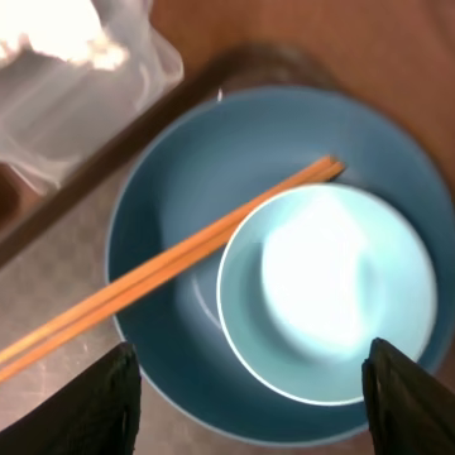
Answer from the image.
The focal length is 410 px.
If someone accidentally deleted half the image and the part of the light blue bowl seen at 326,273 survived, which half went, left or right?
left

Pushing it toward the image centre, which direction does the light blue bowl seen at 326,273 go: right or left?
left

